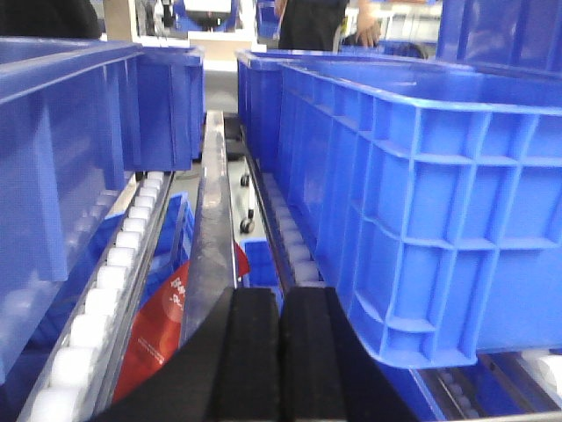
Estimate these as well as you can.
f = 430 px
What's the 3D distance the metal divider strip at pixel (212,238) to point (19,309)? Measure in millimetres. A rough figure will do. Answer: approx. 182 millimeters
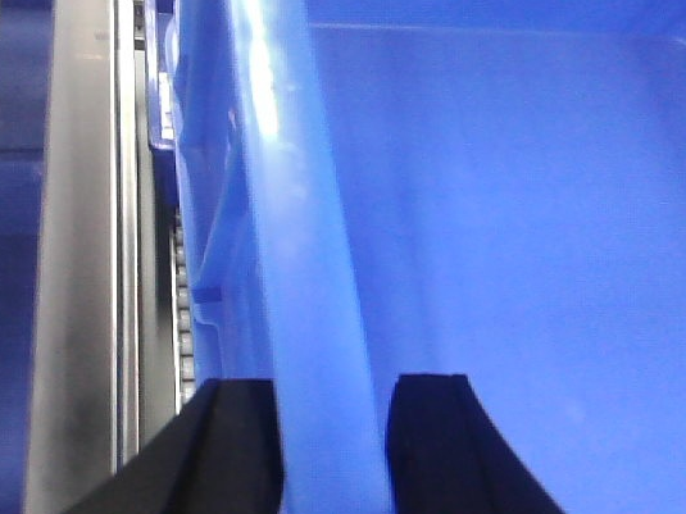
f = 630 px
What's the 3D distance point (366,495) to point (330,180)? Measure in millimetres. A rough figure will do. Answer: approx. 55 millimeters
